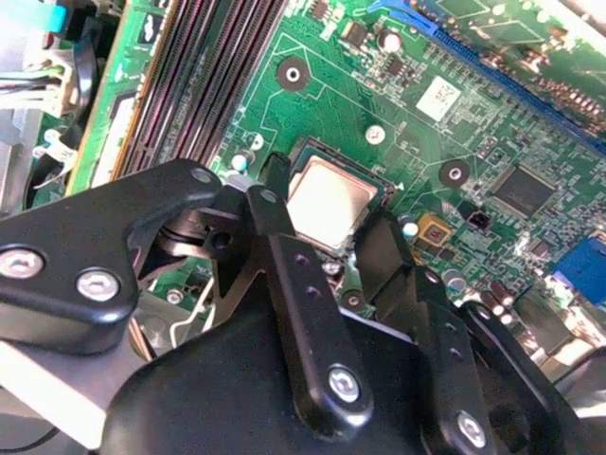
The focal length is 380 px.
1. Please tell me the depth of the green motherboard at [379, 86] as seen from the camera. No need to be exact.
139 millimetres
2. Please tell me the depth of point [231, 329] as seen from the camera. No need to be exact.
70 millimetres
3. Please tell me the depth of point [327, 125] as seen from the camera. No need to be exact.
146 millimetres
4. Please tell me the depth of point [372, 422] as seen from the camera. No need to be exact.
67 millimetres
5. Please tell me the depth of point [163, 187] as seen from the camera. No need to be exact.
92 millimetres
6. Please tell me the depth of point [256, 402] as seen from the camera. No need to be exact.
60 millimetres
